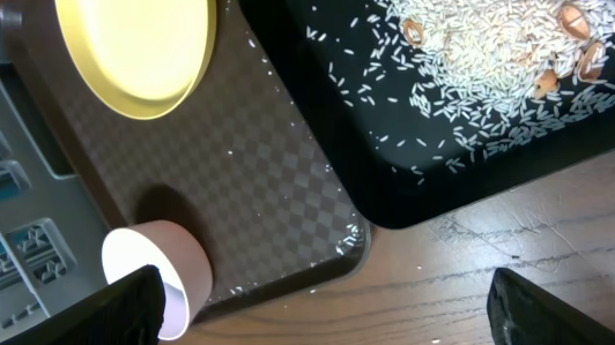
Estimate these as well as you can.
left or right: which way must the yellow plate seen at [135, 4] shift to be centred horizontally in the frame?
right

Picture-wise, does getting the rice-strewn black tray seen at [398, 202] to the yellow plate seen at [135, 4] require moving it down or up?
up

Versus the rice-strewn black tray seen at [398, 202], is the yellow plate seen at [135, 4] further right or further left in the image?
left

